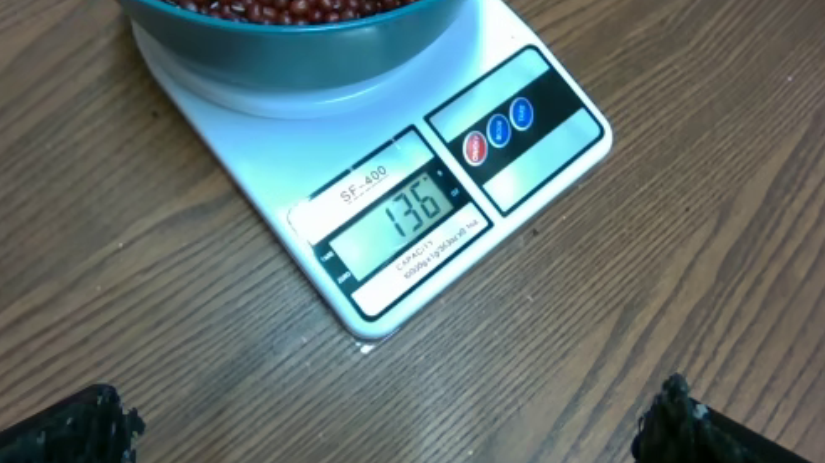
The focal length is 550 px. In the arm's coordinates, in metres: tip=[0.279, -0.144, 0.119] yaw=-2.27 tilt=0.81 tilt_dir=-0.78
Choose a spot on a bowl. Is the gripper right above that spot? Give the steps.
Bowl: at (294, 57)
Spot straight below the gripper: (366, 419)
Error right in the image ≈ -0.027 m
Error up in the image ≈ 0.105 m
Image right, in the arm's axes = (cos(yaw), sin(yaw)) = (cos(-2.27), sin(-2.27)) = (-0.644, -0.765)
Image up, in the arm's axes = (-sin(yaw), cos(yaw)) = (0.765, -0.644)
Move = error right × image right + error up × image up = -0.027 × (-0.644, -0.765) + 0.105 × (0.765, -0.644) = (0.098, -0.047) m
Target = tip + move = (0.279, -0.144) + (0.098, -0.047) = (0.377, -0.191) m
Distance to move = √(0.098² + (-0.047)²) = 0.109 m
Lined up (within 0.02 m)? 0.109 ≥ 0.02, so no
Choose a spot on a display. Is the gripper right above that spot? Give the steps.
Display: at (401, 217)
Spot straight below the gripper: (366, 419)
Error right in the image ≈ 0.012 m
Error up in the image ≈ 0.078 m
Image right, in the arm's axes = (cos(yaw), sin(yaw)) = (cos(-2.27), sin(-2.27)) = (-0.644, -0.765)
Image up, in the arm's axes = (-sin(yaw), cos(yaw)) = (0.765, -0.644)
Move = error right × image right + error up × image up = 0.012 × (-0.644, -0.765) + 0.078 × (0.765, -0.644) = (0.052, -0.059) m
Target = tip + move = (0.279, -0.144) + (0.052, -0.059) = (0.331, -0.203) m
Distance to move = √(0.052² + (-0.059)²) = 0.079 m
Lined up (within 0.02 m)? 0.079 ≥ 0.02, so no
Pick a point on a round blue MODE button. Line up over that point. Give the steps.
Round blue MODE button: at (520, 106)
Spot straight below the gripper: (366, 419)
Error right in the image ≈ 0.067 m
Error up in the image ≈ 0.133 m
Image right, in the arm's axes = (cos(yaw), sin(yaw)) = (cos(-2.27), sin(-2.27)) = (-0.644, -0.765)
Image up, in the arm's axes = (-sin(yaw), cos(yaw)) = (0.765, -0.644)
Move = error right × image right + error up × image up = 0.067 × (-0.644, -0.765) + 0.133 × (0.765, -0.644) = (0.059, -0.137) m
Target = tip + move = (0.279, -0.144) + (0.059, -0.137) = (0.338, -0.281) m
Distance to move = √(0.059² + (-0.137)²) = 0.149 m
Lined up before moving (within 0.02 m)? 0.149 ≥ 0.02, so no
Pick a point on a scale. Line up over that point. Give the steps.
Scale: at (394, 170)
Spot straight below the gripper: (366, 419)
Error right in the image ≈ 0.010 m
Error up in the image ≈ 0.099 m
Image right, in the arm's axes = (cos(yaw), sin(yaw)) = (cos(-2.27), sin(-2.27)) = (-0.644, -0.765)
Image up, in the arm's axes = (-sin(yaw), cos(yaw)) = (0.765, -0.644)
Move = error right × image right + error up × image up = 0.010 × (-0.644, -0.765) + 0.099 × (0.765, -0.644) = (0.069, -0.071) m
Target = tip + move = (0.279, -0.144) + (0.069, -0.071) = (0.348, -0.215) m
Distance to move = √(0.069² + (-0.071)²) = 0.099 m
Lined up before moving (within 0.02 m)? 0.099 ≥ 0.02, so no
